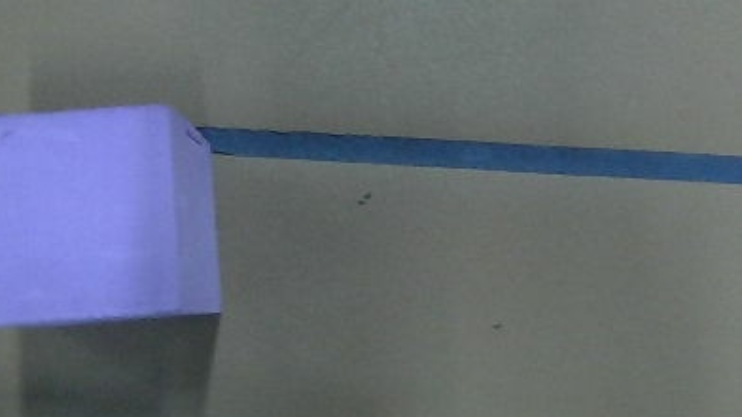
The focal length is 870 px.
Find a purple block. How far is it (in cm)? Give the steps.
Location: (88, 201)
Edges: (81, 111), (95, 319)
Size in the image = sqrt((95 - 81)^2 + (319 - 111)^2) = 208 px
Real size ≈ 5.9 cm
Distance from the camera = focal length * real size / size in the image = 870 * 5.9 / 208 = 24.7 cm
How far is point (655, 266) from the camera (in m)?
0.307
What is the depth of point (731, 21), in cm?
31.4
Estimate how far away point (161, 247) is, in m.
0.246
